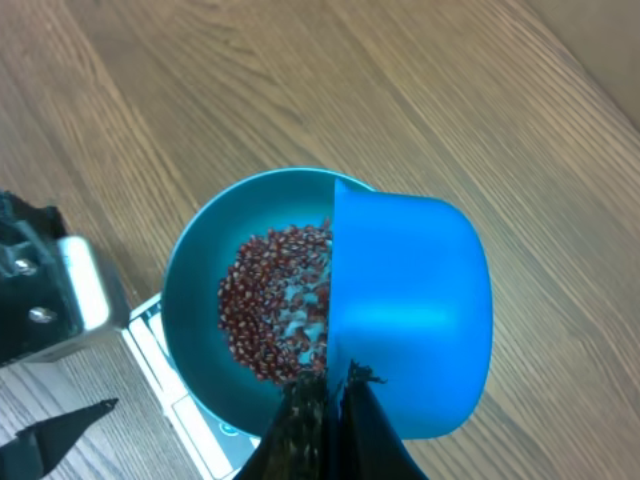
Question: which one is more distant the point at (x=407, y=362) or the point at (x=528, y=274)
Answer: The point at (x=528, y=274).

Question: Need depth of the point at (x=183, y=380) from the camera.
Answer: 26 cm.

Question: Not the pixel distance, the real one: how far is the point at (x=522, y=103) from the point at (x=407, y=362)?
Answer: 37 cm.

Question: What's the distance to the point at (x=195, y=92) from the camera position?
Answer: 40 cm.

